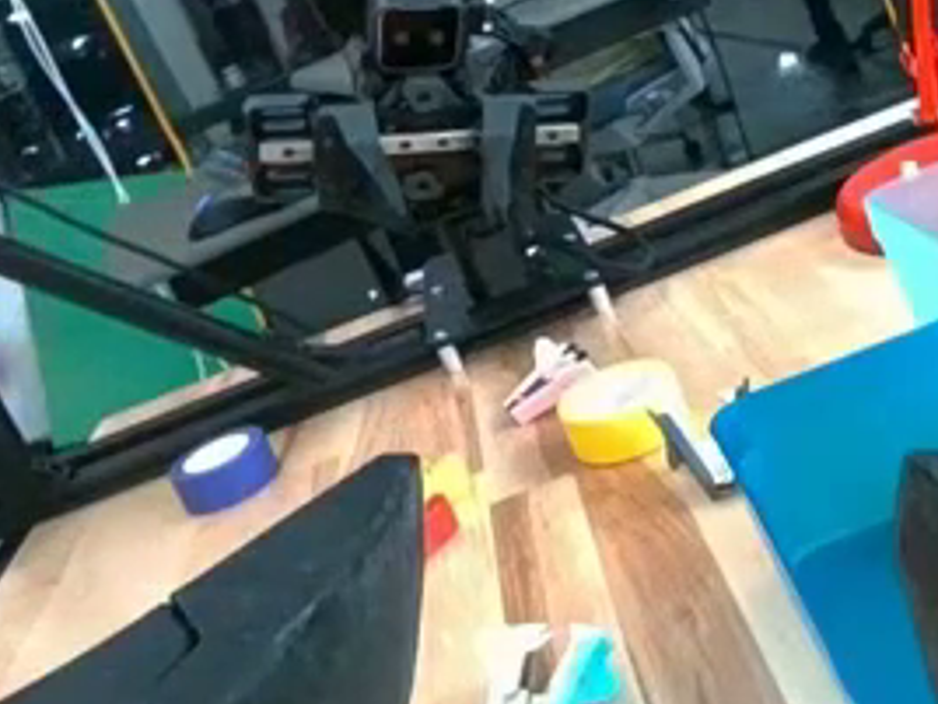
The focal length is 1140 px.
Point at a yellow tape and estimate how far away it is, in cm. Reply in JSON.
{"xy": [607, 404], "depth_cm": 55.7}
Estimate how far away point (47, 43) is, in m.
3.822
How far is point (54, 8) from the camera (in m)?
3.813
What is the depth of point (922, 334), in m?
0.416
